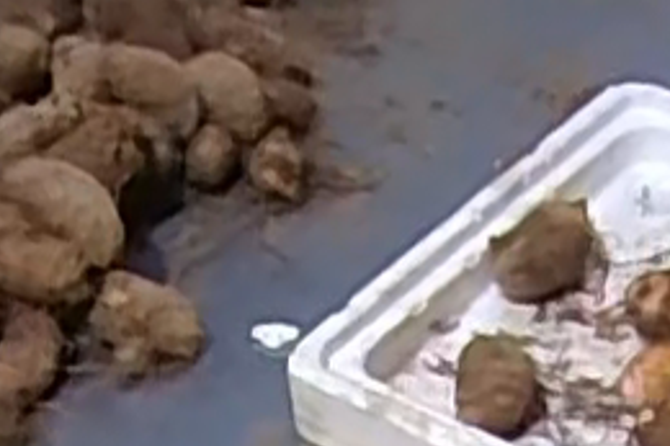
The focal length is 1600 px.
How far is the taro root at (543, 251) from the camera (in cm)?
80.3
